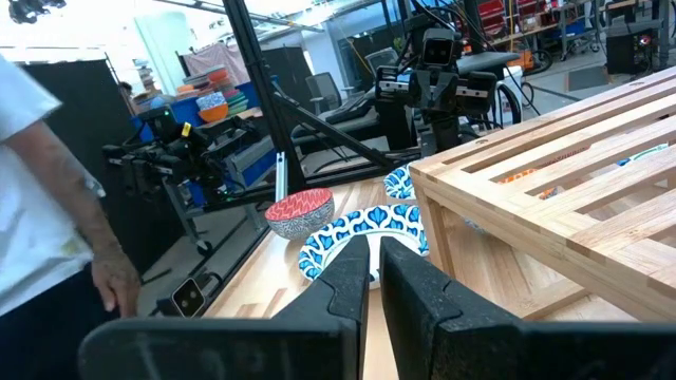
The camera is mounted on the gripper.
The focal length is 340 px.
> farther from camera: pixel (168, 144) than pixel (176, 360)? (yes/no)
yes
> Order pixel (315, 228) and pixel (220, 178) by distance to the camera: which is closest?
pixel (315, 228)
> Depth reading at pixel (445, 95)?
approximately 56 centimeters
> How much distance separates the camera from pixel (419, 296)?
approximately 7 centimeters
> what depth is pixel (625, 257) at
approximately 11 centimeters
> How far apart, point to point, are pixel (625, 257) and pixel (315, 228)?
approximately 49 centimeters
